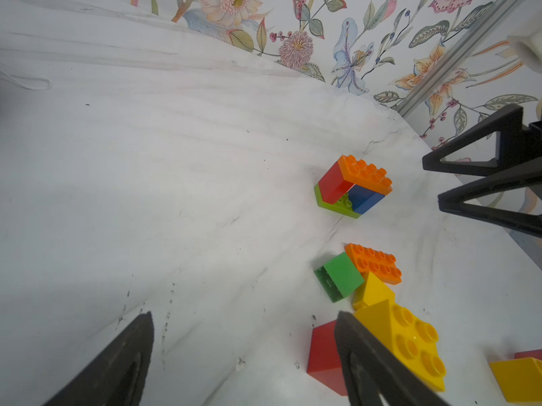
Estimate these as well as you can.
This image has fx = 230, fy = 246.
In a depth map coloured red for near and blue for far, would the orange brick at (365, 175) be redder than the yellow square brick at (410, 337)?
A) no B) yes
A
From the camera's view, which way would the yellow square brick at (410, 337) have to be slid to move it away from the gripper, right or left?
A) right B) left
A
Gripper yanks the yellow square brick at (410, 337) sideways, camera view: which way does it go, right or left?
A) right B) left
B
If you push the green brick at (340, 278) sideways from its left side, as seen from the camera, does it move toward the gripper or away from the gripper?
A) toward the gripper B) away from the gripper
B
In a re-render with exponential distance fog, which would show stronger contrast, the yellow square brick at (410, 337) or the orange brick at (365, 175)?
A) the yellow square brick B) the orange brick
A
